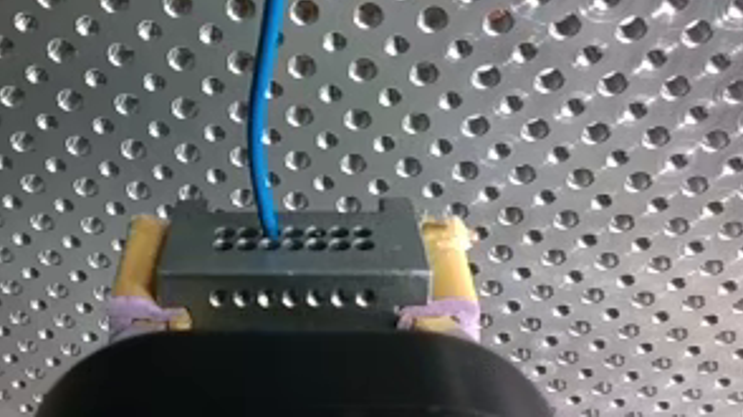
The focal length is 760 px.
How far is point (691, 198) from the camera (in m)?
0.270
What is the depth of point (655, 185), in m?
0.268
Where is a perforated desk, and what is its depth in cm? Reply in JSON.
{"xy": [567, 64], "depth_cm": 24.1}
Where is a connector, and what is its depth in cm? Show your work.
Pixel: (284, 279)
Endpoints: (155, 265), (428, 265)
Span in the image = 428 - 155 = 273 px
Real span ≈ 3.9 cm
Depth = focal length · real span / span in the image = 760 · 3.9 / 273 = 10.9 cm
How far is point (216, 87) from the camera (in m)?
0.258
